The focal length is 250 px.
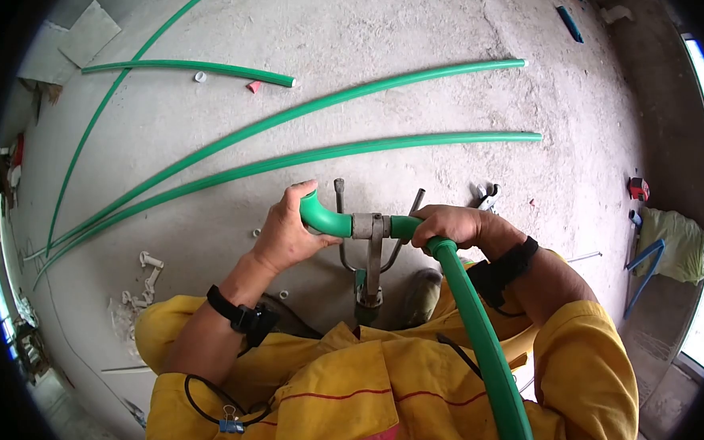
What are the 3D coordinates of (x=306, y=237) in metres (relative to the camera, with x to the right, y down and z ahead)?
(-0.063, 0.025, 0.337)

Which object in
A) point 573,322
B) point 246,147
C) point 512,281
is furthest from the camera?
point 246,147

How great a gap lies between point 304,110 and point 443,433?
611 mm

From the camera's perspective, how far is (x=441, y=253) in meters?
0.30

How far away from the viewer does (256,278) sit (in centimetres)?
30.3

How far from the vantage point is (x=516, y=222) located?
580 millimetres

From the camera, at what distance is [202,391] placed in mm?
199

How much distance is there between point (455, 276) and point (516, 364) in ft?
0.77

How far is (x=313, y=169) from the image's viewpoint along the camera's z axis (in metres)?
0.55

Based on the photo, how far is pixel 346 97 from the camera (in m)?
0.52

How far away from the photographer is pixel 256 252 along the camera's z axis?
321mm

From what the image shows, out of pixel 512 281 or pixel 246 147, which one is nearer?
pixel 512 281

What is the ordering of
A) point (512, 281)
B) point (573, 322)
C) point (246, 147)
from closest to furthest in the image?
point (573, 322) → point (512, 281) → point (246, 147)

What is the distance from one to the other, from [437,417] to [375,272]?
0.809 ft

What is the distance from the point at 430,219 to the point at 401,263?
1.001ft

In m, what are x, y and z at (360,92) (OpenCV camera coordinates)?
(0.017, -0.300, 0.522)

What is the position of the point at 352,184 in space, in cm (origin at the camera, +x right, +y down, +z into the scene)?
(0.0, -8.1, 56.0)

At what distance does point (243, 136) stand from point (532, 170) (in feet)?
2.59

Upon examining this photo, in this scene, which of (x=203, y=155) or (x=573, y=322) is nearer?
(x=573, y=322)

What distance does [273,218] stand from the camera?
0.31 m

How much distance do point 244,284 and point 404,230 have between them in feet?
0.79

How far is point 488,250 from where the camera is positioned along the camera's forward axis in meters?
0.30
